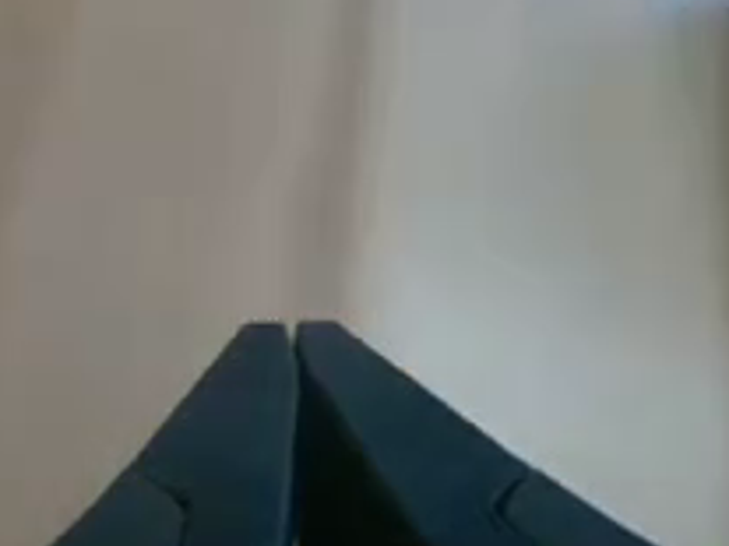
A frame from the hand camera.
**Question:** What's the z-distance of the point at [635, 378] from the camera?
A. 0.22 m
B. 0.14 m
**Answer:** A.

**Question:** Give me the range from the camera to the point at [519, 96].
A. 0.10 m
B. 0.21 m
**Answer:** B.

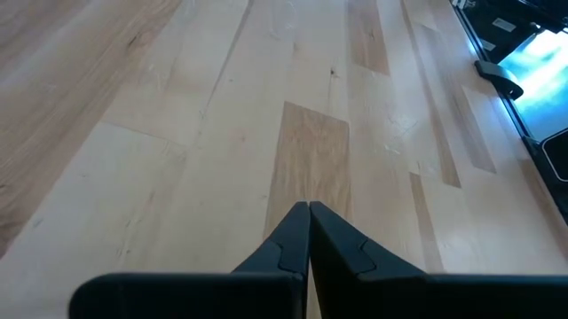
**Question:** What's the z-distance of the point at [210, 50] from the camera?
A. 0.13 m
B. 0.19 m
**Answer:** B.

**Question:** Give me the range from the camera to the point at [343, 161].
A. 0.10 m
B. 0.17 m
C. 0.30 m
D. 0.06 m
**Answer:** B.

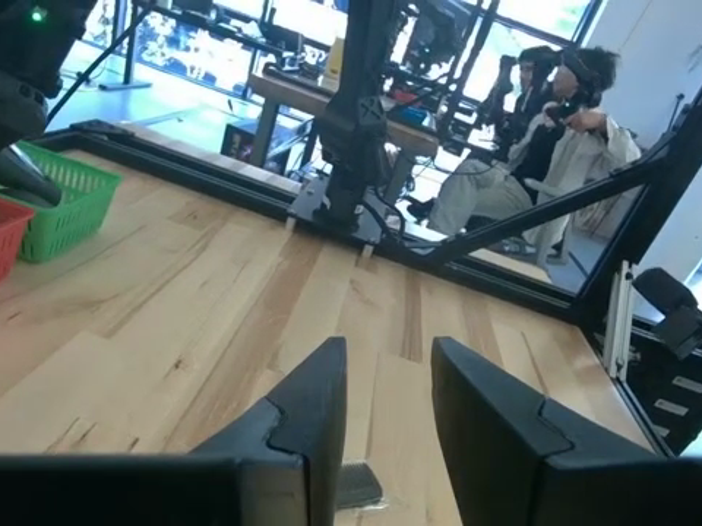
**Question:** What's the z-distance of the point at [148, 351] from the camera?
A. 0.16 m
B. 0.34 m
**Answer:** B.

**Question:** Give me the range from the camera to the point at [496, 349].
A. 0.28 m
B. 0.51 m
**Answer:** B.

